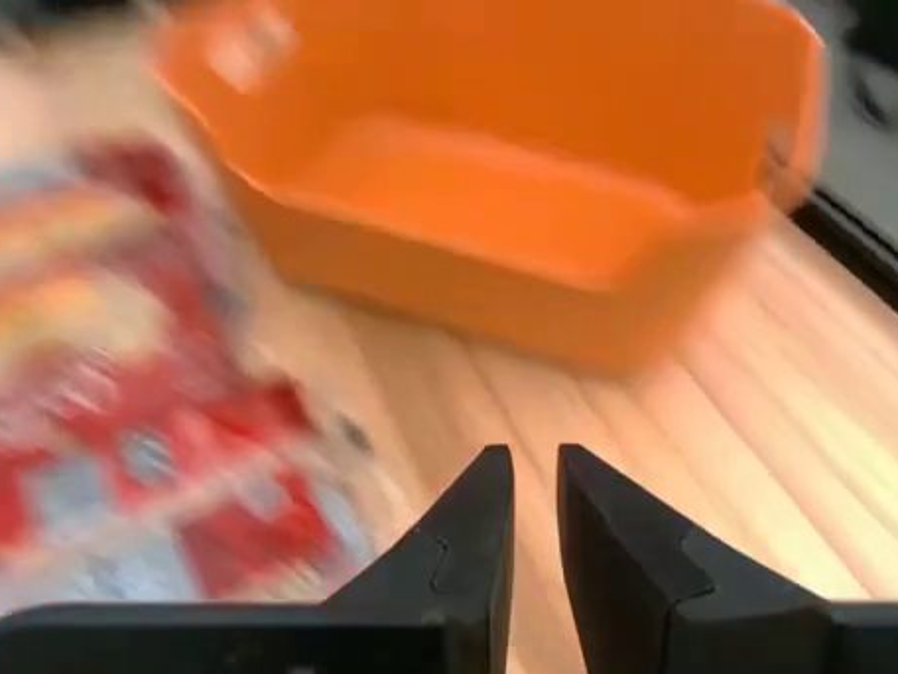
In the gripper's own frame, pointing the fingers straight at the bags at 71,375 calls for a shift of 0.202 m left and 0.056 m down.
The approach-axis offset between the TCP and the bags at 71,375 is 0.178 m.
